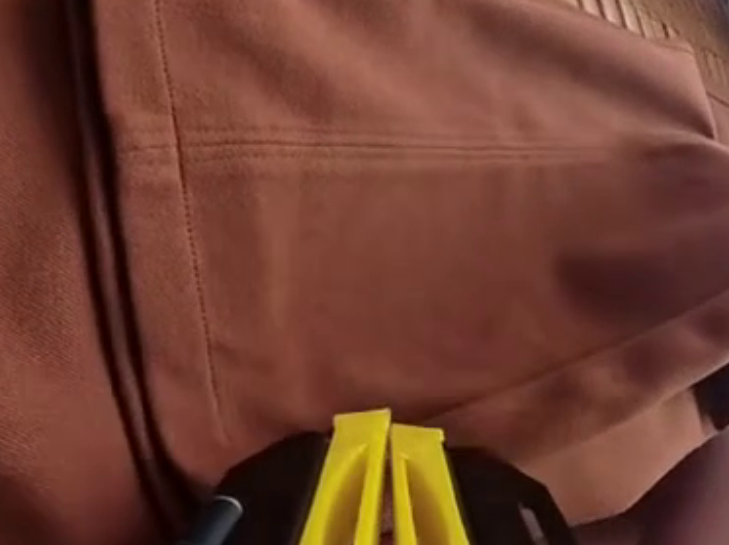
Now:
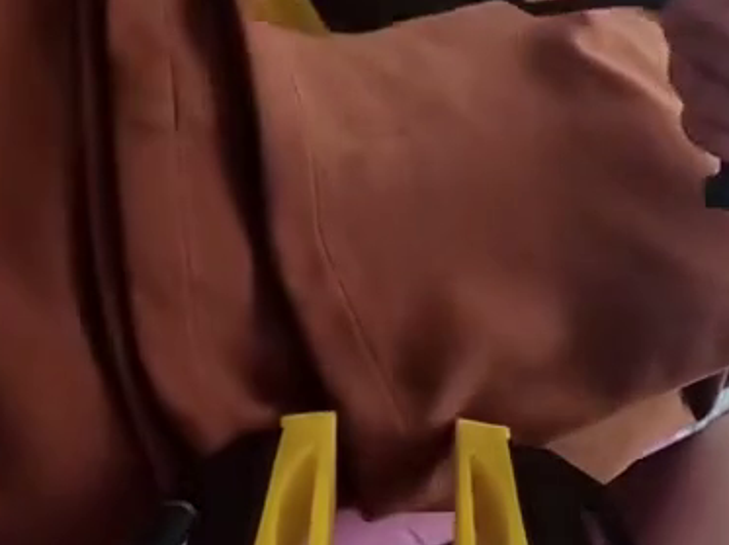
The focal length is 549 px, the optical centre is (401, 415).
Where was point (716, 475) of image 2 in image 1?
out of view
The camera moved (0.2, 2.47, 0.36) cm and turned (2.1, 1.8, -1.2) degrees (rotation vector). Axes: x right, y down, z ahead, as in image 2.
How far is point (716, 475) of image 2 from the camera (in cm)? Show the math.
Same point in image 1: out of view, so can't triangulate
Depth by eye: about 43.6 cm
